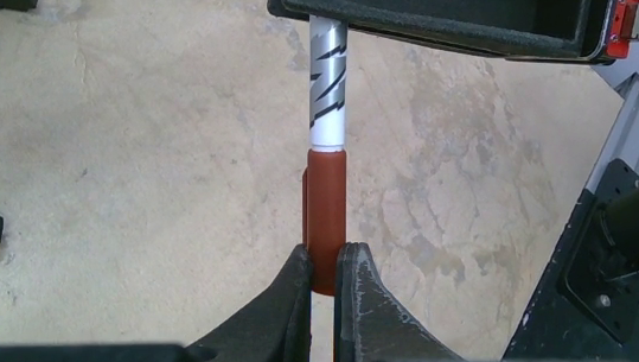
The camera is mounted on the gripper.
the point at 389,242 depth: 34.0 cm
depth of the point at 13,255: 24.9 cm
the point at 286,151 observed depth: 34.2 cm
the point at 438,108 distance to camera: 42.9 cm
